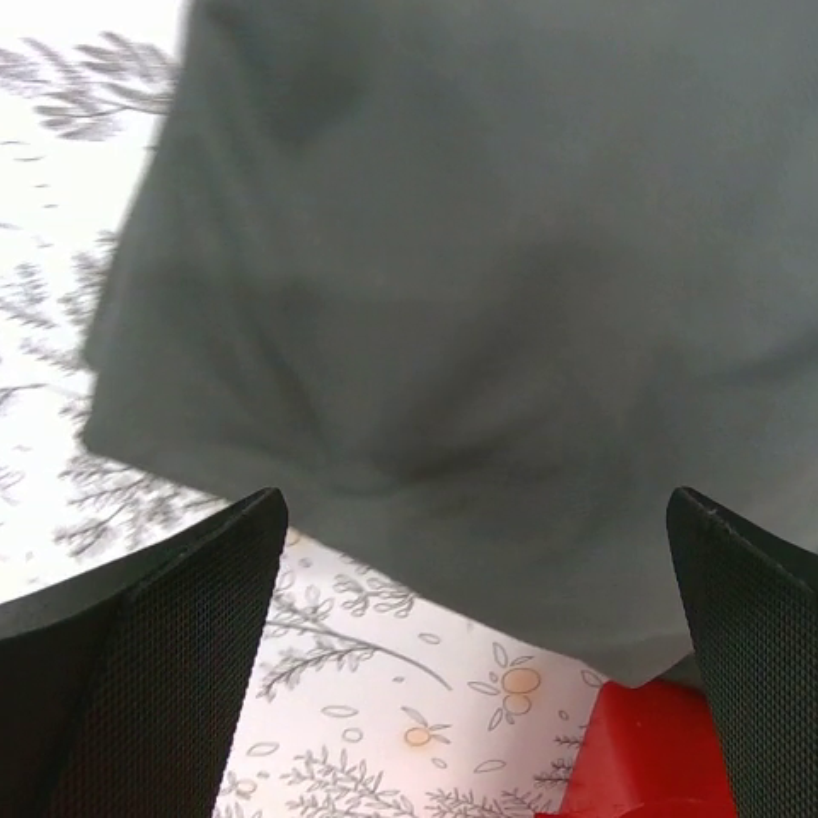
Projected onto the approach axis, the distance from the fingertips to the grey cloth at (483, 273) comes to 6.4 centimeters.
